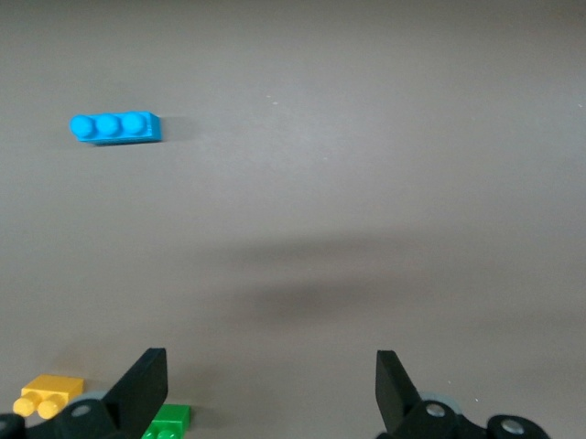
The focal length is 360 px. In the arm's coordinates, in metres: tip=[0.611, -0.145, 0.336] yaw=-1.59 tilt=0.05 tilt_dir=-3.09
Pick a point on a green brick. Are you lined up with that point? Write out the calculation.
Green brick: at (168, 421)
Spot straight below the gripper: (287, 233)
Gap right in the image ≈ -0.173 m
Gap up in the image ≈ -0.257 m
Image right, in the arm's axes = (cos(yaw), sin(yaw)) = (cos(-1.59), sin(-1.59)) = (-0.019, -1.000)
Image up, in the arm's axes = (-sin(yaw), cos(yaw)) = (1.000, -0.019)
Move = gap right × image right + gap up × image up = -0.173 × (-0.019, -1.000) + (-0.257) × (1.000, -0.019) = (-0.254, 0.178) m
New position = tip + move = (0.611, -0.145) + (-0.254, 0.178) = (0.357, 0.033) m
Distance to move = √((-0.254)² + 0.178²) = 0.310 m
Lined up (within 0.02 m)? 0.310 ≥ 0.02, so no
